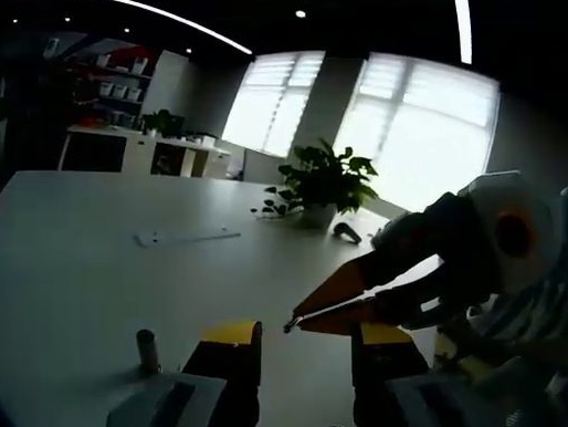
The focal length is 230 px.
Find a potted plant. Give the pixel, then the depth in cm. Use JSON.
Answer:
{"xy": [318, 184], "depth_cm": 90.0}

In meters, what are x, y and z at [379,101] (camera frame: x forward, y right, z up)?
(2.397, 1.112, 1.350)

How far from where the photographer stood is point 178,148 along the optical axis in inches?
140.93

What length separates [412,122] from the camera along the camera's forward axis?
216.6 cm

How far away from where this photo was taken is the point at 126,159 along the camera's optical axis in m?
2.305

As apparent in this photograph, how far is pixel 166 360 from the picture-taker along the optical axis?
0.698ft

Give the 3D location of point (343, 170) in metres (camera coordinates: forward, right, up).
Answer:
(0.926, 0.240, 0.175)

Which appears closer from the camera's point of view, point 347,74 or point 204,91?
point 347,74

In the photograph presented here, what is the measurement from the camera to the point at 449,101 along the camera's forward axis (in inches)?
73.60

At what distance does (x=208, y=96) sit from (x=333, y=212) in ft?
16.070

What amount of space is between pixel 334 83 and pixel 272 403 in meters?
3.267

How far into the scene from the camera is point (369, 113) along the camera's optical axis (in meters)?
2.487

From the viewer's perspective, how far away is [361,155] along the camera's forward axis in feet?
8.431

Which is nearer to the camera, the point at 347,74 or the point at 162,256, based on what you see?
the point at 162,256

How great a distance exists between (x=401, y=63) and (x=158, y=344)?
3210mm

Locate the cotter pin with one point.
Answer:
(295,322)

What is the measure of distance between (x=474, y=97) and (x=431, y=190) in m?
1.226

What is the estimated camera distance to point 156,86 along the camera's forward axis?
4066mm

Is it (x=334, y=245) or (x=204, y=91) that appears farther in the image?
(x=204, y=91)
